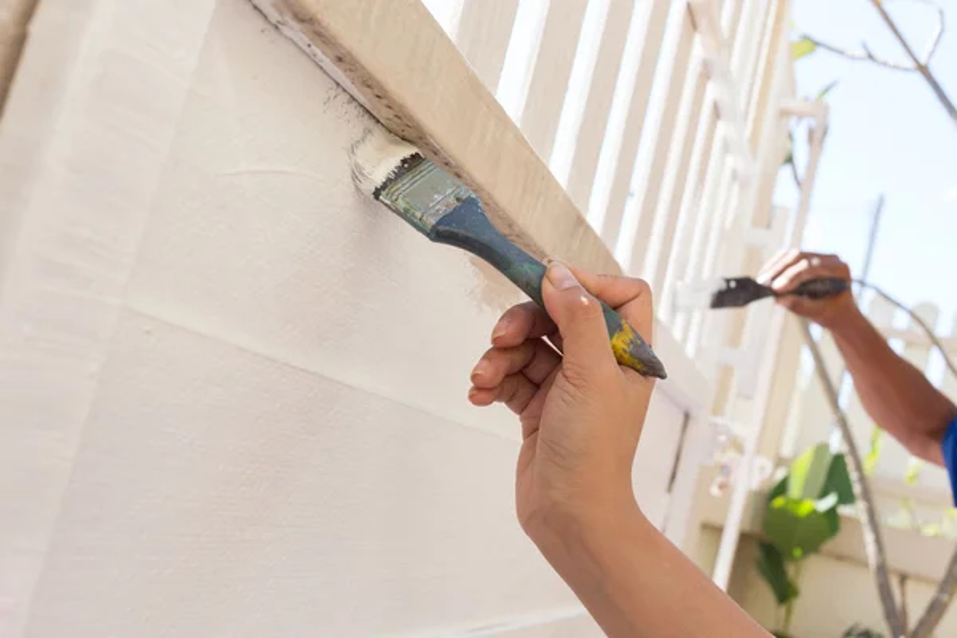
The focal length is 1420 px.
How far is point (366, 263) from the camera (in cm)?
76.8
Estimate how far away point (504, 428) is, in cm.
96.2
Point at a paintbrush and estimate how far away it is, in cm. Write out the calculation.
Pixel: (468, 227)
Opposite edges: (356, 144), (662, 374)
Apparent span = √((662 − 356)² + (374 − 144)²) = 383 px
Actual span ≈ 20.0 cm
Depth = focal length × actual span / apparent span = 1420 × 20.0 / 383 = 74.2 cm
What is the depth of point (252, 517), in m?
0.723
